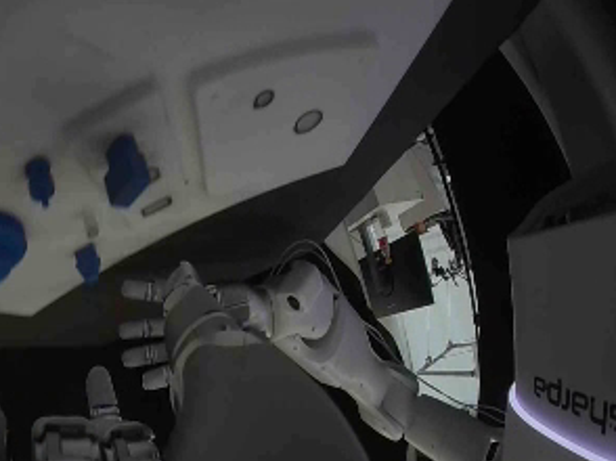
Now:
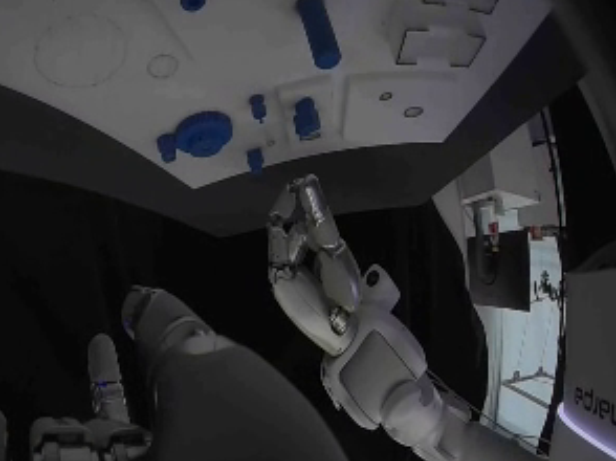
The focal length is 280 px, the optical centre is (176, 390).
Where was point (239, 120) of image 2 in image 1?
[25, 212]
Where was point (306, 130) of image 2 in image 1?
[132, 193]
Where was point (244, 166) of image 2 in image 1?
[73, 277]
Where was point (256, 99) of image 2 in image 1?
[35, 167]
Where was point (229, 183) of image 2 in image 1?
[73, 298]
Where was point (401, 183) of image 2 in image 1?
[292, 234]
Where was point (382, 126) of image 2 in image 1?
[263, 160]
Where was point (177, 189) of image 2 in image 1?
[7, 323]
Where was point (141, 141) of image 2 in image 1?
out of view
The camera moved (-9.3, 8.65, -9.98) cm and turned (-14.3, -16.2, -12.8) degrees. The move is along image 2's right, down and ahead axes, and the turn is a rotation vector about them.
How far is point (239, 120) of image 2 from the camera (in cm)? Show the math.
In image 1: (25, 212)
Lens distortion: too large to triangulate
Estimated depth ≈ 24.0 cm
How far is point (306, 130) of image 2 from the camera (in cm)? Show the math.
In image 1: (132, 193)
Lens distortion: too large to triangulate
Estimated depth ≈ 20.0 cm
